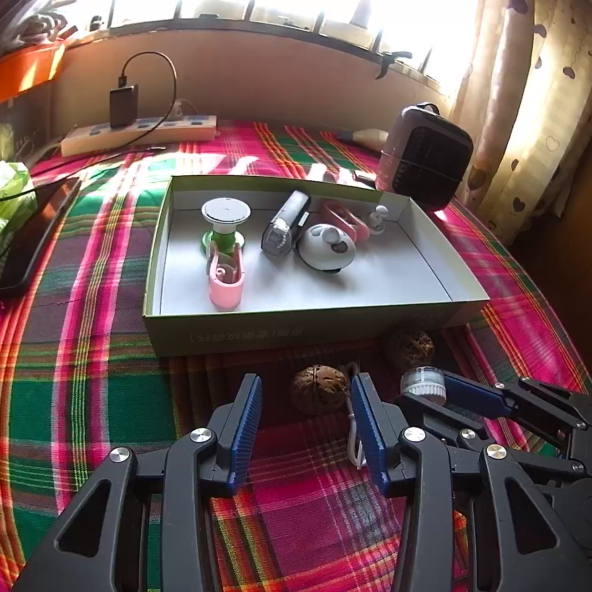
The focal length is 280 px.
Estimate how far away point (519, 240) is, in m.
0.799
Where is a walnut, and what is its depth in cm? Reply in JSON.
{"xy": [318, 387], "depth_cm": 12.3}
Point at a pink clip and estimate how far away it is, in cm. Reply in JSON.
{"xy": [335, 214], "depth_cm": 23.5}
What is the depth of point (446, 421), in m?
0.117
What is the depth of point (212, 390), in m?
0.134
